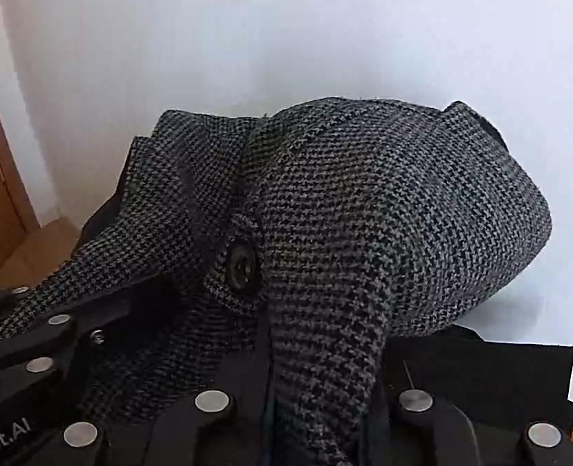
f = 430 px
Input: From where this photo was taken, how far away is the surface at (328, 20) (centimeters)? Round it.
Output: 24 cm.
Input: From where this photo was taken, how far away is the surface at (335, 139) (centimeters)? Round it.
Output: 12 cm.
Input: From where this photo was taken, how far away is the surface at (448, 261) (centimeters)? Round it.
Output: 10 cm.
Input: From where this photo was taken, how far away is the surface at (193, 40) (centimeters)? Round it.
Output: 34 cm.
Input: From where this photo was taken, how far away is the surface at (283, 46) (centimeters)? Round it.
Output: 27 cm.
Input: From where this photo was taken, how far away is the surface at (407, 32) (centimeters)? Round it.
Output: 21 cm.
